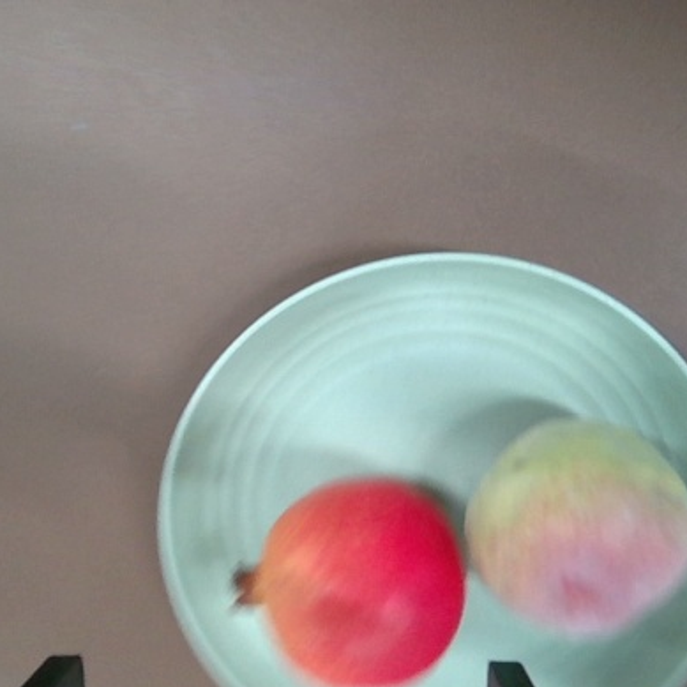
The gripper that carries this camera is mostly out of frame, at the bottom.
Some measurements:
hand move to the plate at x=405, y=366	right by 1.5 inches, up by 2.8 inches and forward by 4.5 inches
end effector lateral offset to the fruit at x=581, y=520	right by 3.5 inches
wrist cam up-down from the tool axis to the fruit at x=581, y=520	up by 0.9 inches
